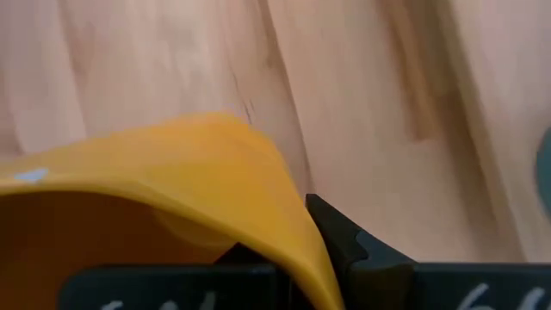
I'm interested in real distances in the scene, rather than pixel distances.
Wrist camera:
As the crow flies, pixel x=224, y=76 to pixel x=337, y=150 is 90 mm.
Measured from the camera, pixel x=269, y=203 is 74 mm away.
The depth of pixel x=224, y=76 is 188 mm.
The camera's distance to pixel x=182, y=77 comes out to 189 mm.
The distance between the lens and pixel x=337, y=150 is 185 mm.
A straight line from pixel x=403, y=42 to pixel x=269, y=203 would be 168 mm long.
The camera depth at pixel x=371, y=228 is 183 mm.
From the lens, pixel x=403, y=42 is about 186 mm away.
